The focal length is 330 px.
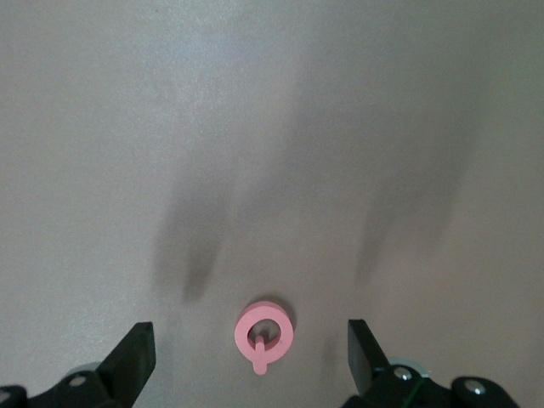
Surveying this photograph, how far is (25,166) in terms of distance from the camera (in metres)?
0.170

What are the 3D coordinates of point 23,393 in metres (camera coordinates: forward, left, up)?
(0.099, 0.076, -0.057)

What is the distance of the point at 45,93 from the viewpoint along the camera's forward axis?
0.554 ft

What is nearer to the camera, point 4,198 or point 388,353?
point 4,198

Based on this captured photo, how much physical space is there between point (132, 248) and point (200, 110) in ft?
0.273

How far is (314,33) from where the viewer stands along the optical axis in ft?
0.600

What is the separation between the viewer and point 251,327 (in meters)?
0.185

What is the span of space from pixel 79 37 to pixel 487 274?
26.9 centimetres

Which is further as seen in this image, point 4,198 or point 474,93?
point 474,93

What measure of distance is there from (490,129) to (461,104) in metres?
0.025

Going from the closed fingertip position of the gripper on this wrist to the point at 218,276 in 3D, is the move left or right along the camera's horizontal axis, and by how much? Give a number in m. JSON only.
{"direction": "left", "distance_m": 0.020}

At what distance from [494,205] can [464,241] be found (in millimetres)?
29

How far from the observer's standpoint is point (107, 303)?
0.177 metres

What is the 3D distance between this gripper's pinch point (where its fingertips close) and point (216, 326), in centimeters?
3.1

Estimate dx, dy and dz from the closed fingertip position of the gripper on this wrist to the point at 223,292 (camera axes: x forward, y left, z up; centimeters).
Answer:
(2.0, 1.8, 1.1)

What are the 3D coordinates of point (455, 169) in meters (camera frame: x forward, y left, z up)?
(0.196, -0.109, 0.021)

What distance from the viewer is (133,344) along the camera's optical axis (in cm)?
12.8

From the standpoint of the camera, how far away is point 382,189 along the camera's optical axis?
0.627ft

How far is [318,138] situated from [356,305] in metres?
0.100

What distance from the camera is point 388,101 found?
0.189 meters

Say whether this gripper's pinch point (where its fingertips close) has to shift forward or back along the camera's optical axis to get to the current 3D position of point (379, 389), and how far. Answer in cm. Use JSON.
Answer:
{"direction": "back", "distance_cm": 6.8}

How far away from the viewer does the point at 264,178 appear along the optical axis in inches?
7.22

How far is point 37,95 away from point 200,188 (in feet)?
0.313

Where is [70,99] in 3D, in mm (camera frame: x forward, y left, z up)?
(170, 106, 55)

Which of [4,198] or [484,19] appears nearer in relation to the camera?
[4,198]
